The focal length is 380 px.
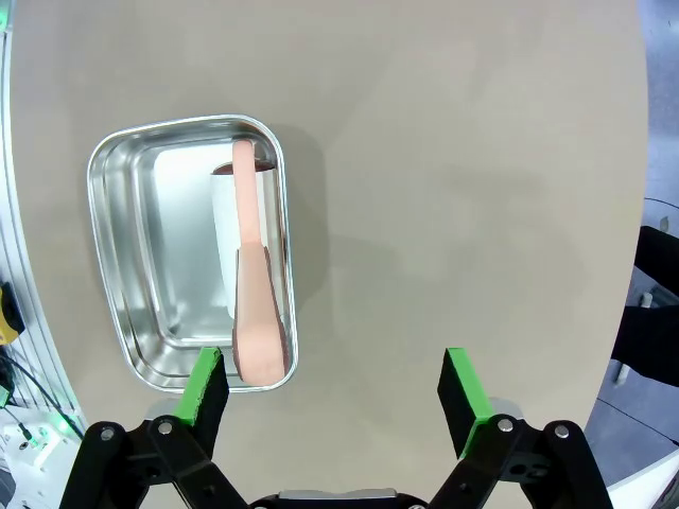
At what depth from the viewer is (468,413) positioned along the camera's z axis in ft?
0.339

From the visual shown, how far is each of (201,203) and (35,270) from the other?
0.590 ft

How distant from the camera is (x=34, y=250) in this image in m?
0.264

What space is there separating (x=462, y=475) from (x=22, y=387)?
702 mm

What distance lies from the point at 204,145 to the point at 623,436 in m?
2.547

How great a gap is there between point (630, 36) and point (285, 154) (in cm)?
35.2

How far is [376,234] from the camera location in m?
0.290

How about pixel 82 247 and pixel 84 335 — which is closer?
pixel 82 247

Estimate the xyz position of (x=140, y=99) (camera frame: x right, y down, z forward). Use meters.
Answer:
(-0.147, -0.120, 0.240)

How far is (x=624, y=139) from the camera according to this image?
282 millimetres

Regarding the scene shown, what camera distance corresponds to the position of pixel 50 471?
0.421 meters

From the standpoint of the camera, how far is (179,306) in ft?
0.957

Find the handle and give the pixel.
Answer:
(255, 308)

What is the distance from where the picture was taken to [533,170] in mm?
284

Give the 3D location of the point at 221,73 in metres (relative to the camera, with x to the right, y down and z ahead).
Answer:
(-0.084, -0.133, 0.242)

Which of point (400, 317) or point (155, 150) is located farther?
point (400, 317)

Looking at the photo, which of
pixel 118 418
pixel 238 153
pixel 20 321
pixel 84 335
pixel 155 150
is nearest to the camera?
pixel 238 153

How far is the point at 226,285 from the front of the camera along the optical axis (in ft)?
0.818
